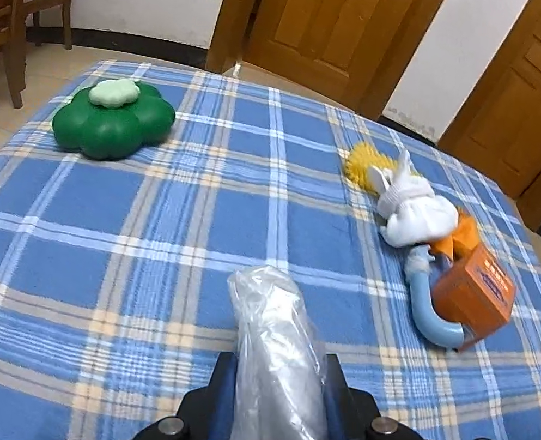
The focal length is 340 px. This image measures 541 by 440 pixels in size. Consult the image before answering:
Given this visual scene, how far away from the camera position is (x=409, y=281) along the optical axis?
20.5 cm

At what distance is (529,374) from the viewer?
185mm

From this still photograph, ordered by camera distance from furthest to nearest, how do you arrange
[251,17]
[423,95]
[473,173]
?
[251,17] > [423,95] > [473,173]

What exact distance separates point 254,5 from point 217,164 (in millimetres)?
1943

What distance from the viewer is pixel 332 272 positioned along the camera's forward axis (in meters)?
0.199

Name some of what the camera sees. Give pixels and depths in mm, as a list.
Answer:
- plastic bag [271, 347]: 99 mm

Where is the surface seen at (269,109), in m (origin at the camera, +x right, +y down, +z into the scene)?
(-0.001, -0.114, 0.332)

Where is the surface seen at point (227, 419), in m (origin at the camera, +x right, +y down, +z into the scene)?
(-0.013, 0.058, 0.086)

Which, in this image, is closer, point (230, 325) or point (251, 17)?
point (230, 325)

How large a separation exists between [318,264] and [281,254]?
0.024 meters

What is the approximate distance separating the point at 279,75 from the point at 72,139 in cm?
194.9

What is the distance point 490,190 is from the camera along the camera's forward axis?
394mm

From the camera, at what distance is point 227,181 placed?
0.232 metres

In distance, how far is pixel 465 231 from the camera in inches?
9.47

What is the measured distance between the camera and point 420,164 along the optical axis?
0.356 m

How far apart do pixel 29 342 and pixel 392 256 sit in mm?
229

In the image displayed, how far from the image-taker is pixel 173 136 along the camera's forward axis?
25.6cm

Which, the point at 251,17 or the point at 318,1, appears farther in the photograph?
the point at 251,17
